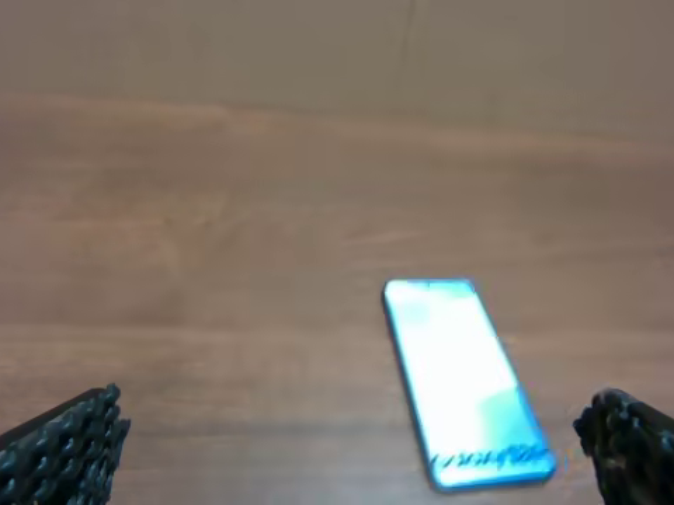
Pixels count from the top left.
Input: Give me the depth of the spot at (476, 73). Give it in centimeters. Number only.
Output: 60.3
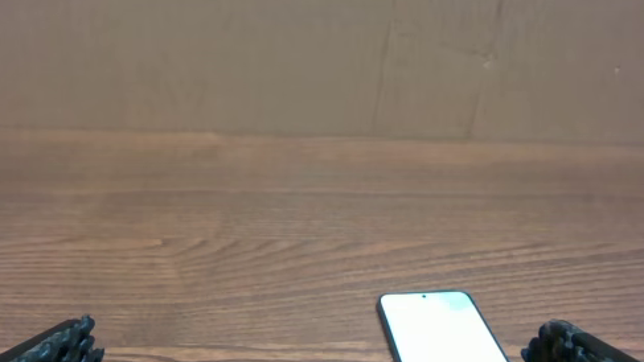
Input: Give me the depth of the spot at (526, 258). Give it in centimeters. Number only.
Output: 40.7
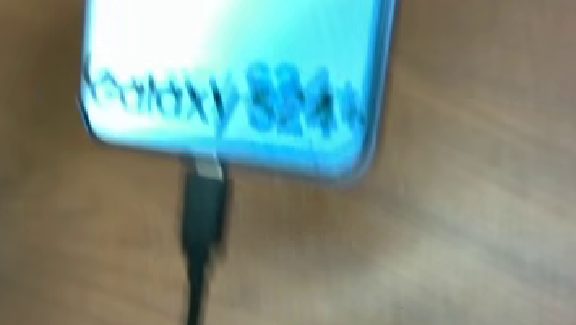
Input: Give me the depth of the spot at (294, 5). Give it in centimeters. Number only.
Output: 10.4
